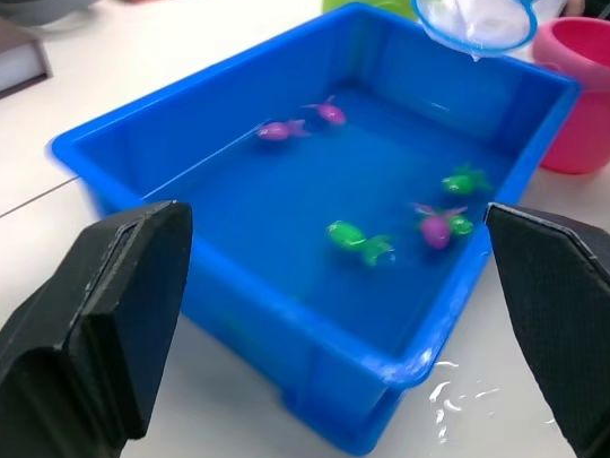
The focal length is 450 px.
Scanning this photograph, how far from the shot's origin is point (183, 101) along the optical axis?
24.9cm

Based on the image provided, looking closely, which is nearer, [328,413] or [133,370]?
[133,370]

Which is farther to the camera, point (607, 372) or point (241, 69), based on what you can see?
point (241, 69)

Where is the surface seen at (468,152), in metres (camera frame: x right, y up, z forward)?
(0.131, 0.062, 0.355)

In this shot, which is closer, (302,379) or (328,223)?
(302,379)

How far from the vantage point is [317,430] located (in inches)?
7.75

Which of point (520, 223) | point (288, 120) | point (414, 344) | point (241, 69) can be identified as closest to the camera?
point (520, 223)

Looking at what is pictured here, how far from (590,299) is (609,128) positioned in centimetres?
33.6

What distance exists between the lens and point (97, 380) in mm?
60

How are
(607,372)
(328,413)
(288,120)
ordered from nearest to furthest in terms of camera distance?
(607,372) → (328,413) → (288,120)

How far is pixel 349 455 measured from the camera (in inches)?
7.75

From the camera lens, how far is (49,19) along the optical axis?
46.1 cm

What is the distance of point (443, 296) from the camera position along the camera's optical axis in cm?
17.3

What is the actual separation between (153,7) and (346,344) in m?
0.529

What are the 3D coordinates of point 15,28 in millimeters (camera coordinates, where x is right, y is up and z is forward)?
(-249, 172, 376)

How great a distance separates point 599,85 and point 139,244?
1.151 feet

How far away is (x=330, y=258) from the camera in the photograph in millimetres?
264

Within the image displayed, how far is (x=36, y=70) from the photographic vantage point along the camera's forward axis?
388 mm

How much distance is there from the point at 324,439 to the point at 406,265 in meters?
0.109

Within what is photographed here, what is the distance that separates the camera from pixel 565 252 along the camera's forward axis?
7.0 cm

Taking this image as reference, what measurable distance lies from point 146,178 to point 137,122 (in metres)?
0.036

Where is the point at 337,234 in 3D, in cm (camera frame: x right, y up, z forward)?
(1.9, -0.3, 26.5)
